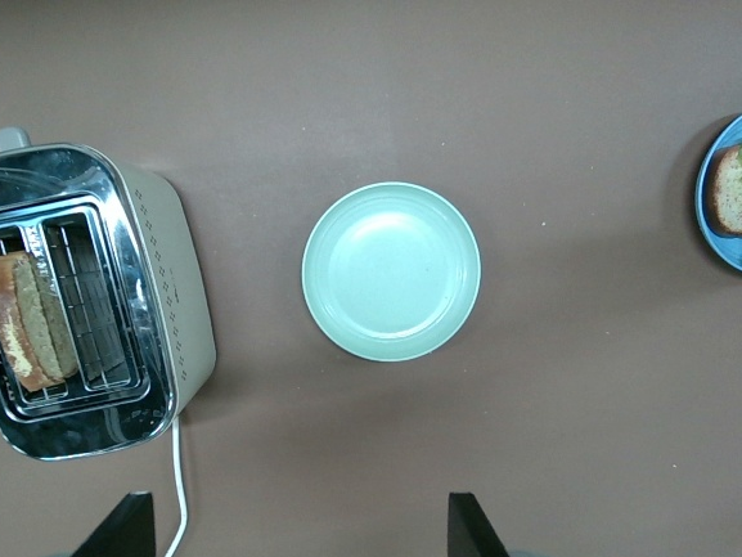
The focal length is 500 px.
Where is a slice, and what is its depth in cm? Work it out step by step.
Position in the image: (23, 302)
Opposite edges: (5, 256), (52, 385)
Size in the image = √((52 - 5)² + (385 - 256)²) = 137 px
Physical size ≈ 10.0 cm
Distance = focal length × physical size / size in the image = 500 × 10.0 / 137 = 36.5 cm
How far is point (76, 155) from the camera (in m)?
0.374
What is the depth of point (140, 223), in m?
0.397
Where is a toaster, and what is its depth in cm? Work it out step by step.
Position in the image: (100, 224)
Opposite edges: (37, 146), (123, 446)
Size in the image = √((123 - 37)² + (446 - 146)²) = 312 px
Physical size ≈ 24.4 cm
Distance = focal length × physical size / size in the image = 500 × 24.4 / 312 = 39.1 cm
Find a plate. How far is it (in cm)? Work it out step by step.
Position in the image: (391, 269)
Opposite edges: (302, 272), (480, 272)
Size in the image = 480 - 302 = 178 px
Physical size ≈ 19.9 cm
Distance = focal length × physical size / size in the image = 500 × 19.9 / 178 = 55.9 cm
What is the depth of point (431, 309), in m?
0.575
